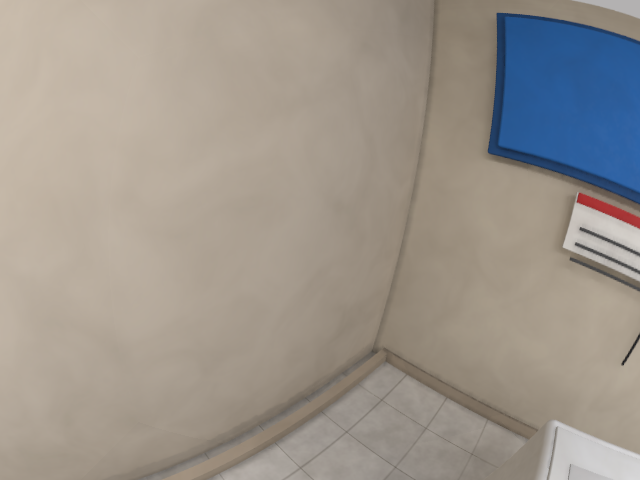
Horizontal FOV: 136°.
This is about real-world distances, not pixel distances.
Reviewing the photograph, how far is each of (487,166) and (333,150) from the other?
3.392ft

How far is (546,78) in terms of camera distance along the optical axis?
0.93 metres

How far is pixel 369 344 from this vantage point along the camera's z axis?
2.23 meters

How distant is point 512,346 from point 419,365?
81.2cm

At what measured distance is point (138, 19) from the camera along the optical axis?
0.44 metres

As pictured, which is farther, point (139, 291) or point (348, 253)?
point (348, 253)

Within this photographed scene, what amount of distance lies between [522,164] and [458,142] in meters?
0.45

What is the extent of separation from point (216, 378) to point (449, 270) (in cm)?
159.2

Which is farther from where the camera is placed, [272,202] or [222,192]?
[272,202]

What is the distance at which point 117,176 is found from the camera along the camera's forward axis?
1.918 ft

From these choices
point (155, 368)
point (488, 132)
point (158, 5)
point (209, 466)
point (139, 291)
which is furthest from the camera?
point (488, 132)

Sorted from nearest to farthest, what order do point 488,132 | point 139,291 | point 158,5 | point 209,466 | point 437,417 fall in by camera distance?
point 158,5 < point 139,291 < point 209,466 < point 488,132 < point 437,417

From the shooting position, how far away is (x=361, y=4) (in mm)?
939

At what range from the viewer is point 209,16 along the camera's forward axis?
574 millimetres

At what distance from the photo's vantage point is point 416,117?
1584 millimetres

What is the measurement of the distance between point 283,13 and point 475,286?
73.21 inches

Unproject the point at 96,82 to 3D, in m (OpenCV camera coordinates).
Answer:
(-0.582, -0.410, 0.443)

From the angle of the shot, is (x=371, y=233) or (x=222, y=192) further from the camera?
(x=371, y=233)

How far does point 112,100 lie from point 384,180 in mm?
1390

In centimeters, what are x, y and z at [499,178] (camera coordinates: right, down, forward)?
(111.4, -38.2, 138.6)

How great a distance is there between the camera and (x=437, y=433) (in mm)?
1459

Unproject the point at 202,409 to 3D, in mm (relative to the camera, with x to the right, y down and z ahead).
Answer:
(-585, 844, 1069)

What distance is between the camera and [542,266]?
125.2 centimetres
